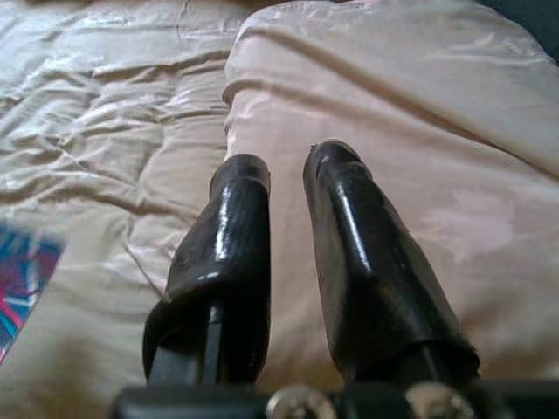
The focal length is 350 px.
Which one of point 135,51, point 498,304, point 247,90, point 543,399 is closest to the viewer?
point 543,399

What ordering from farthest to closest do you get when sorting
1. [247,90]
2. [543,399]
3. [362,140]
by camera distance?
[247,90] > [362,140] > [543,399]

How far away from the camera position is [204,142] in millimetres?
498

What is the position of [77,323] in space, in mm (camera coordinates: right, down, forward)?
(-187, 111, 318)

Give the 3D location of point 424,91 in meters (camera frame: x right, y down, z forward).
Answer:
(0.135, -0.104, 0.324)

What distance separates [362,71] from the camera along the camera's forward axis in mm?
362

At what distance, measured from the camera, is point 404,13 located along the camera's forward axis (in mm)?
456

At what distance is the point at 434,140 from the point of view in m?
0.28

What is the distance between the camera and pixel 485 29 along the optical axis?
0.41 metres

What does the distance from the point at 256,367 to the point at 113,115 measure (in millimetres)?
572

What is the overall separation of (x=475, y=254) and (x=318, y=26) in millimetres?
365

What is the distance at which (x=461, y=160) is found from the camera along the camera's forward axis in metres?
0.27

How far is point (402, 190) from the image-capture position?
0.26m

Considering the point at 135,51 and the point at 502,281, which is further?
the point at 135,51

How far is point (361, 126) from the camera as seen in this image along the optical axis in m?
0.31

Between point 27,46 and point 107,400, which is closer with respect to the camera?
point 107,400

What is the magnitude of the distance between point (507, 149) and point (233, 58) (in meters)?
0.36

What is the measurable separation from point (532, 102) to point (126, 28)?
78.8 centimetres

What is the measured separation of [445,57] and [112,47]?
64.7 centimetres

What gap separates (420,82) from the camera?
336 millimetres

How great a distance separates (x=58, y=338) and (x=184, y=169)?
0.24 meters

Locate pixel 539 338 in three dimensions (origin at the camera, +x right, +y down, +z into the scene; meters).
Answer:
(0.144, 0.075, 0.192)

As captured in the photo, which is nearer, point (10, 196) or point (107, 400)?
point (107, 400)
